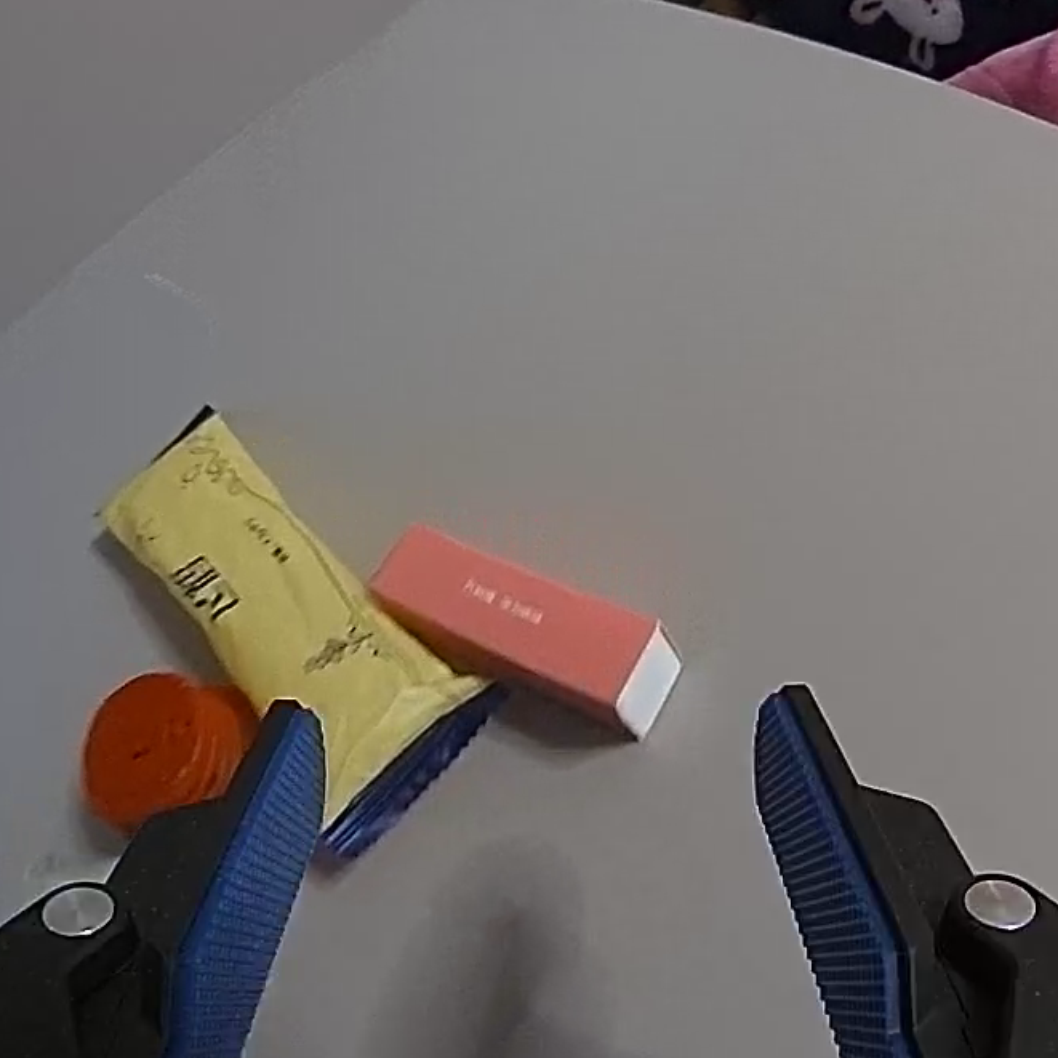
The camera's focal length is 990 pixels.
Is it the wrapper or the orange cap that's closer to the camera? Tell me briefly.
The orange cap is closer.
How wide do my fingers need to spread to hold the pink box? Tell me briefly.
Probably around 22 millimeters.
What depth does the camera see the pink box at? Tell me briefly.
The camera is 191 millimeters from the pink box.
What is the Euclidean distance between the wrapper at (x=279, y=586) and the orange cap at (x=168, y=746)? Tell me briefly.
That's roughly 46 millimeters.
